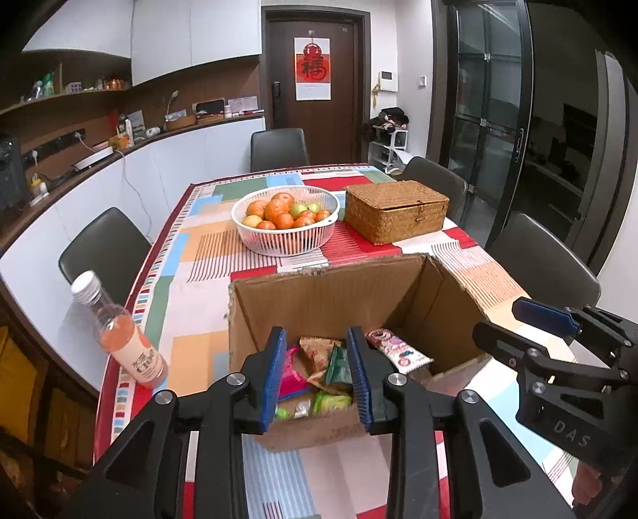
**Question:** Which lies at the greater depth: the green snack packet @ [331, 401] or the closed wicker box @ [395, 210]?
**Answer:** the closed wicker box

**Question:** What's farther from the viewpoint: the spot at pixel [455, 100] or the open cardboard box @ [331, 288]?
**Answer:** the spot at pixel [455, 100]

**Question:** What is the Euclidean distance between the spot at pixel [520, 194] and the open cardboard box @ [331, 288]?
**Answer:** 149.8 cm

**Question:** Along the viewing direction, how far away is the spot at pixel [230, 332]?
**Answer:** 19.1 cm

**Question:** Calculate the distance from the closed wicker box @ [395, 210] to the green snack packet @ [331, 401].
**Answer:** 40.5 cm

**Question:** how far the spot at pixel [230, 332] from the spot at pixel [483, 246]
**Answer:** 179.6 cm

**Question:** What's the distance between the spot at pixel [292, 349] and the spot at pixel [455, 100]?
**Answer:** 194.0 cm

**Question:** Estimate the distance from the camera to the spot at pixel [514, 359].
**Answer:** 8.3 cm

